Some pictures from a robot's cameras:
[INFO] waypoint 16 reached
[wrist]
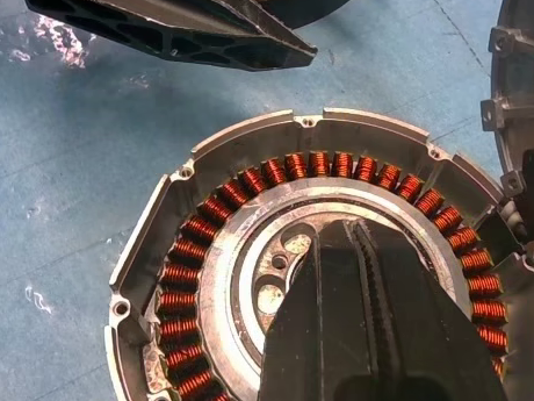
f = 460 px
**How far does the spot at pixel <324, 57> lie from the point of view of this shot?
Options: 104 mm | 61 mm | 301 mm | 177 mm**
177 mm

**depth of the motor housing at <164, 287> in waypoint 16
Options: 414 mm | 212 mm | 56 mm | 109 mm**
109 mm

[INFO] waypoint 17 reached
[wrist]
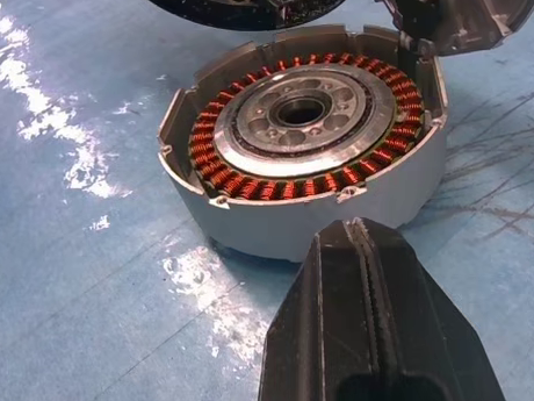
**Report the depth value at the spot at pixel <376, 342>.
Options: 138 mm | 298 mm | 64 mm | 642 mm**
64 mm

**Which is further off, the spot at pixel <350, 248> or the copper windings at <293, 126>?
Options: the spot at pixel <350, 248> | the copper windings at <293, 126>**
the copper windings at <293, 126>

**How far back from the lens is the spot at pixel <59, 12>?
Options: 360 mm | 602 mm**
360 mm

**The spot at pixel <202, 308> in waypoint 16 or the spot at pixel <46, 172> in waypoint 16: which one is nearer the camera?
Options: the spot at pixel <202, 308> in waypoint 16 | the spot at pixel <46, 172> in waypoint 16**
the spot at pixel <202, 308> in waypoint 16

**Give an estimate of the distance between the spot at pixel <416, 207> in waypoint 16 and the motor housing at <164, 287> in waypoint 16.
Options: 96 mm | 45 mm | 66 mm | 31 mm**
66 mm

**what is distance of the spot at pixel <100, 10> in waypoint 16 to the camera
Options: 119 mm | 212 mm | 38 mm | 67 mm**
119 mm

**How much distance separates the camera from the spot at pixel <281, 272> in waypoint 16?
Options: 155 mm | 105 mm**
105 mm

